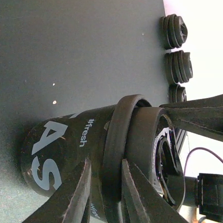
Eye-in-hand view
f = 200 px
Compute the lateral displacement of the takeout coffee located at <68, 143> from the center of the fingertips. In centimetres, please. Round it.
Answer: Laterally, the takeout coffee located at <68, 143> lies away from the gripper tips by 2 cm left.
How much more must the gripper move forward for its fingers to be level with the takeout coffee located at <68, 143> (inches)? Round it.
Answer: In the pointing direction, the distance still to close between the jaws and the takeout coffee located at <68, 143> is 1 in.
